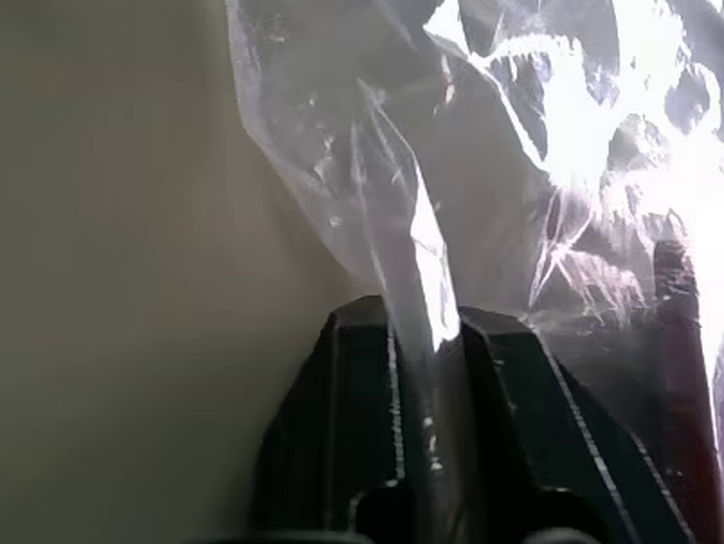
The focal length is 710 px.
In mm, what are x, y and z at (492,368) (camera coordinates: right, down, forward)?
(14, 10, 76)

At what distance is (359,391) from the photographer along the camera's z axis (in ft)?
0.241

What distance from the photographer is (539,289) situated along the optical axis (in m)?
0.124

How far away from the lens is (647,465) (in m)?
0.072

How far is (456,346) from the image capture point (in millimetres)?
85

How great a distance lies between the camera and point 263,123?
0.109m

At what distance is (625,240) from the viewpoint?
13.6cm

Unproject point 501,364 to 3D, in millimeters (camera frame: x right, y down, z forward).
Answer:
(15, 10, 77)

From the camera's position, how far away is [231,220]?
0.101 metres

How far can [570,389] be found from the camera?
3.01 inches

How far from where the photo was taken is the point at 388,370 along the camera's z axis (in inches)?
2.96

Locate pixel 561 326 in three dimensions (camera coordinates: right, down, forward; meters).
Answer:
(0.035, 0.010, 0.124)
